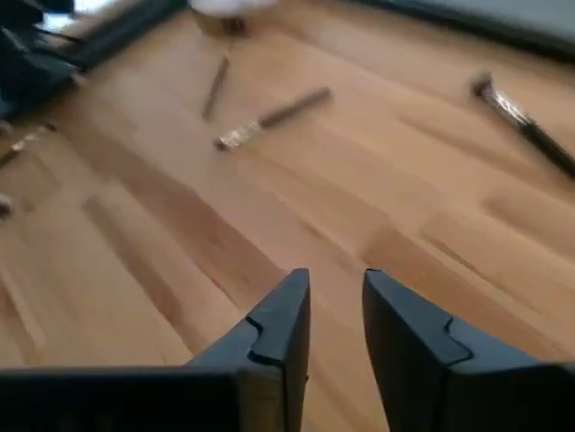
Q: distance camera the spot at (x=394, y=35)
A: 43.2 centimetres
Q: What is the distance between the camera and the spot at (x=66, y=23)?
A: 58.4 centimetres
Q: Can you tell how far the spot at (x=61, y=21) is from the camera?
A: 59.1 centimetres
Q: Give the depth of the spot at (x=332, y=34) relative to the camera.
A: 46.0 centimetres
Q: does the spot at (x=261, y=105) exceed 68 centimetres in distance from the camera
A: No
Q: How far is the spot at (x=504, y=94) from where the picture was taken?
A: 34.4 centimetres
Q: Report the depth value at the spot at (x=527, y=120).
A: 31.1 centimetres
